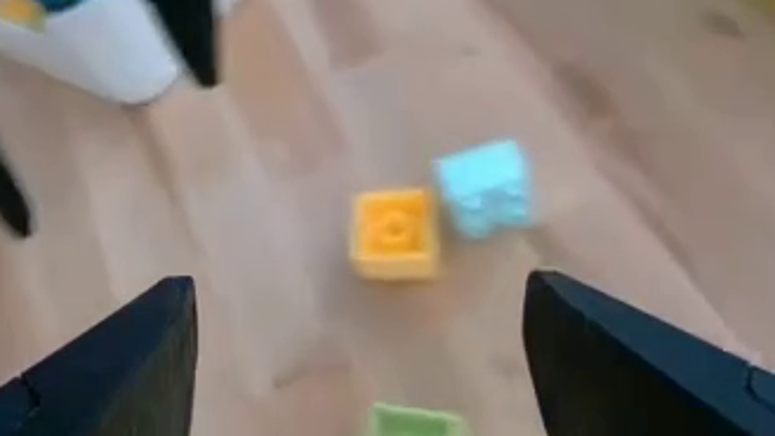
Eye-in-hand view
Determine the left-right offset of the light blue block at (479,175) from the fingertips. Relative to the jaws, the side-to-side position of the light blue block at (479,175) is 5.8 cm to the right.
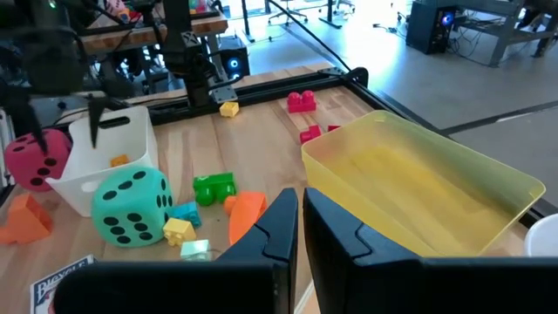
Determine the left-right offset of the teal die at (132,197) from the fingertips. Relative to the jaws, the side-to-side position of the teal die at (132,197) is 19.0 cm to the left.
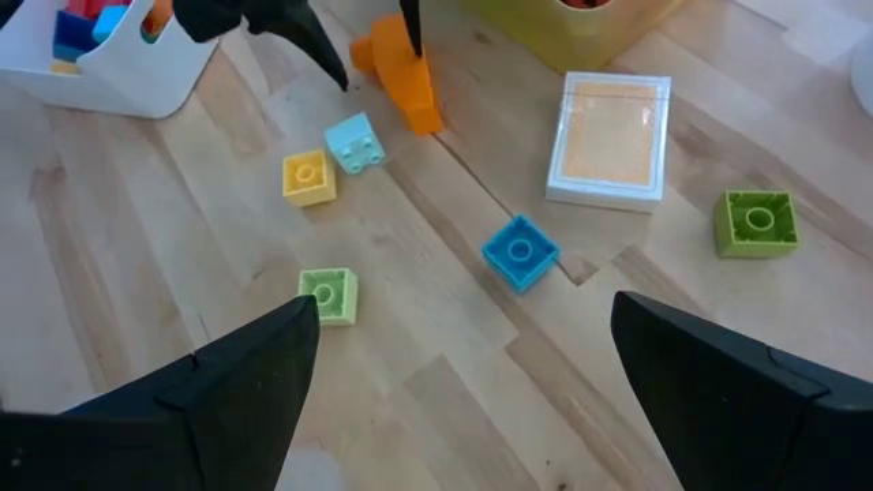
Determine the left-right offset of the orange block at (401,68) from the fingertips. Relative to the jaws, the side-to-side position of the orange block at (401,68) is 3.4 cm to the left.
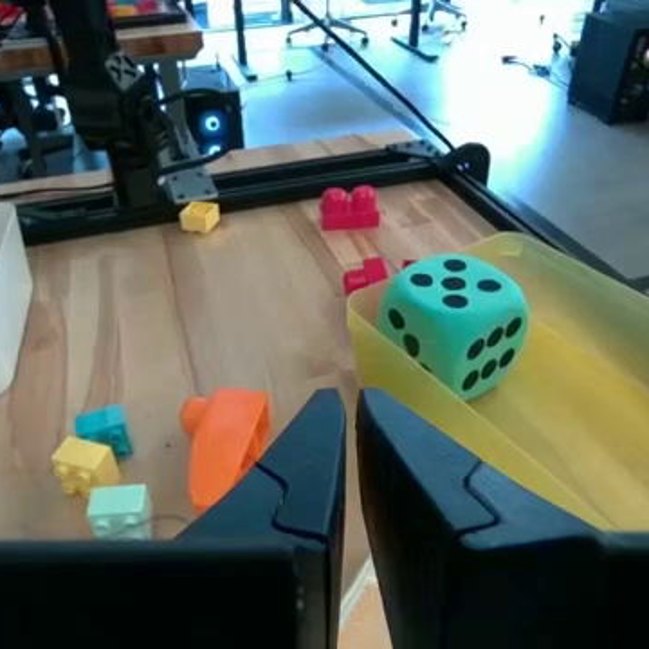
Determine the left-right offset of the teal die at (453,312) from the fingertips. Relative to the jaws, the side-to-side position of the teal die at (453,312) is 8.7 cm to the right.
